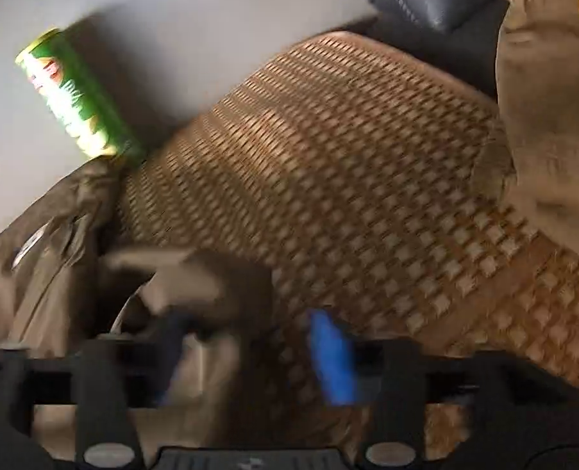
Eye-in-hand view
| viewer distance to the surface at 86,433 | 62 mm |
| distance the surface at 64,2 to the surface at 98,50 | 74 mm |
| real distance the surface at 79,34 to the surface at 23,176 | 201 mm |
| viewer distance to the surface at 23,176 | 553 mm |
